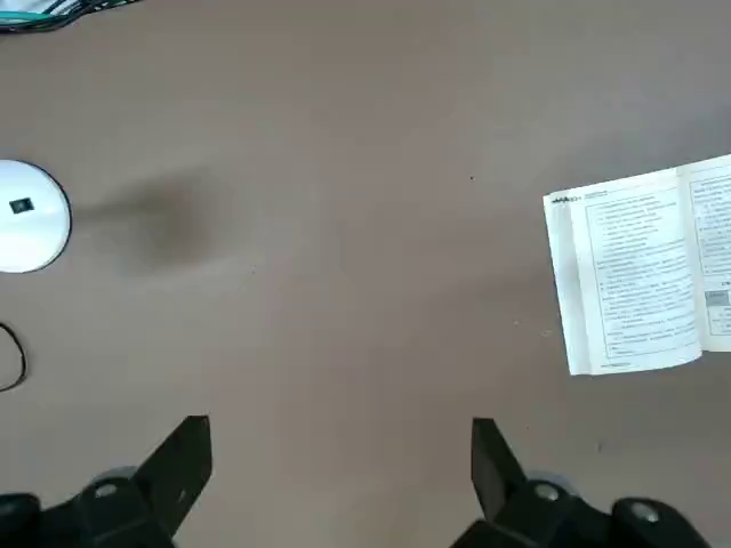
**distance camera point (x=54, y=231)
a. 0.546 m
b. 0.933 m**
a. 0.546 m

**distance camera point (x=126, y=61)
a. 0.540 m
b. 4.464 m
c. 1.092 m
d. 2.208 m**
a. 0.540 m

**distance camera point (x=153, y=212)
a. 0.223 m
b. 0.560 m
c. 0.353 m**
b. 0.560 m

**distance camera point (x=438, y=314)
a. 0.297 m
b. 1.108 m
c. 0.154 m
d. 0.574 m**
d. 0.574 m

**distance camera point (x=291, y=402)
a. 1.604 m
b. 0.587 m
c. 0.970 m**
b. 0.587 m

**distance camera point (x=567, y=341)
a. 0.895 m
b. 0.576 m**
b. 0.576 m

